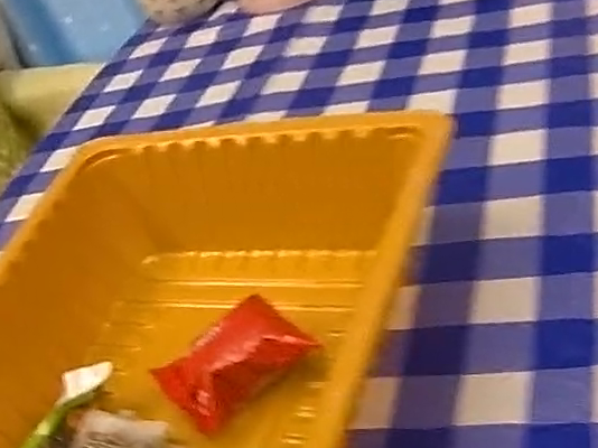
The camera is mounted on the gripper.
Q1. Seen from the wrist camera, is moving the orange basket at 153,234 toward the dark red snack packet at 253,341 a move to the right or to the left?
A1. Right

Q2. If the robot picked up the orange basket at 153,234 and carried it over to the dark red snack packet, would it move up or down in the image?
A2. Down

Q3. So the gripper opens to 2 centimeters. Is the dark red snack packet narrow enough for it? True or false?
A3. False

